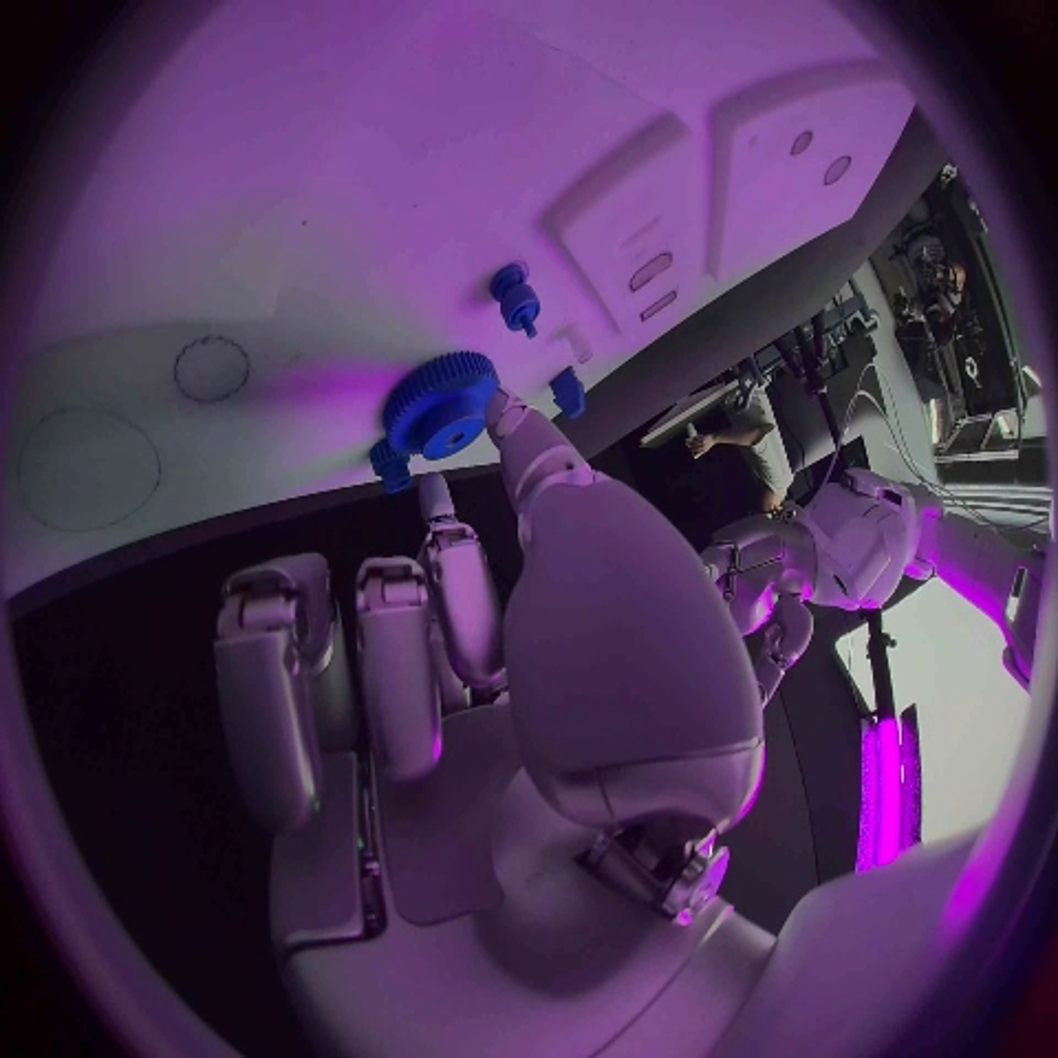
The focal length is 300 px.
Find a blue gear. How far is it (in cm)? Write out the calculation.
Position in the image: (439, 408)
Endpoints: (396, 451), (488, 359)
Span in pixels = sqrt((488 - 396)^2 + (451 - 359)^2) = 130 px
Physical span: about 5.6 cm
Depth = focal length * physical span / span in pixels = 300 * 5.6 / 130 = 12.9 cm
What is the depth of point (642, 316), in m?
0.158
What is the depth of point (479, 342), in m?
0.119
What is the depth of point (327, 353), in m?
0.078
